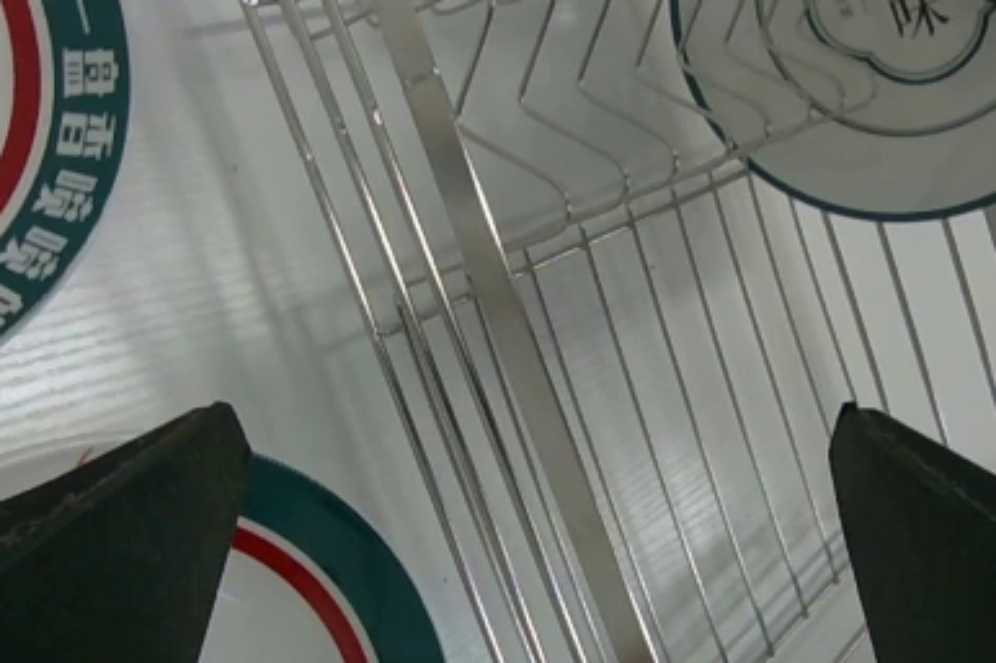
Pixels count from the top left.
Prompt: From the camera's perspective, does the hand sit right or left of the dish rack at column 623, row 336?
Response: left

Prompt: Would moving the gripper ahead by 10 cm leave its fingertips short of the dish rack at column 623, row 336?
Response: Yep

